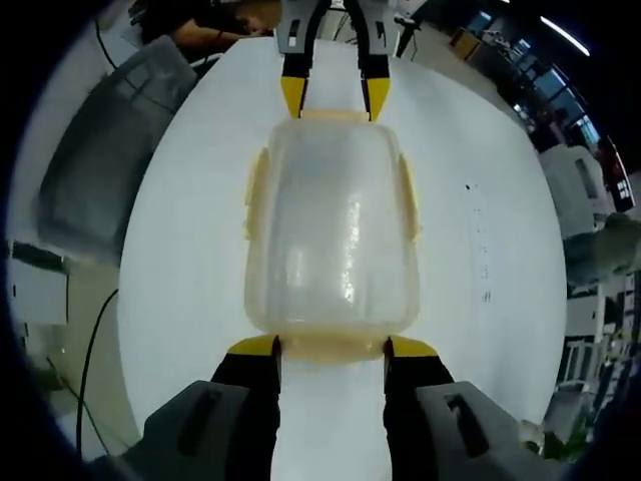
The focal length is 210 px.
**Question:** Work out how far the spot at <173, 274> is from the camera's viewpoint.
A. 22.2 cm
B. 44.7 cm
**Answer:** A.

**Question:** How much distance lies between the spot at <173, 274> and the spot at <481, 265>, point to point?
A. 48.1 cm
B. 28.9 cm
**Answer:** A.

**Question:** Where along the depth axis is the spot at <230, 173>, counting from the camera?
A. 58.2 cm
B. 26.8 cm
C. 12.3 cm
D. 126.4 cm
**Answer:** B.

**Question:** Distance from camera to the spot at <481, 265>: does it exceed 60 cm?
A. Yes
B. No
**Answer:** B.

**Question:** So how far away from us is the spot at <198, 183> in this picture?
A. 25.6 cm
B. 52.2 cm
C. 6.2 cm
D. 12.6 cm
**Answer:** A.

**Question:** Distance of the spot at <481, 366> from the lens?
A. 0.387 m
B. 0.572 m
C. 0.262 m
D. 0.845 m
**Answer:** C.

